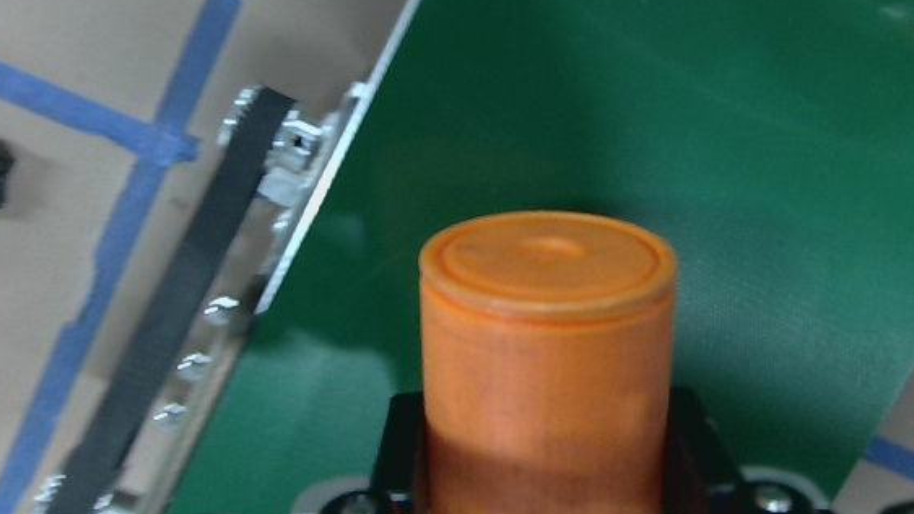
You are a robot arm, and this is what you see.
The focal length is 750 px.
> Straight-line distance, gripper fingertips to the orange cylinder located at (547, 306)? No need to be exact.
Estimated at 2 inches.
